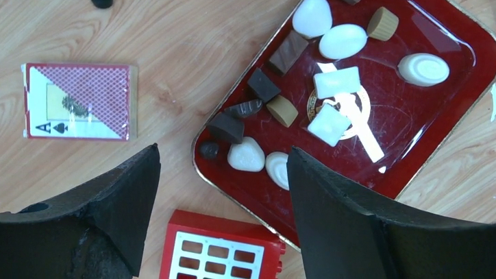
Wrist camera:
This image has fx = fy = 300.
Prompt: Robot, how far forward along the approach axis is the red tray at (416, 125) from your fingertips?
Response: About 0.08 m.

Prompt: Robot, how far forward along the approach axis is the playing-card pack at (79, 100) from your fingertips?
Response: About 0.09 m.

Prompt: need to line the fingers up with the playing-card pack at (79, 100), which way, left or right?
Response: Left.

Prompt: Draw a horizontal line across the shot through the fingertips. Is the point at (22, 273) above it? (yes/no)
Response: No.

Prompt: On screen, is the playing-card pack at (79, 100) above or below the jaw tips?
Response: Above.

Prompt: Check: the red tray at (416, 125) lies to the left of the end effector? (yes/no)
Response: No.

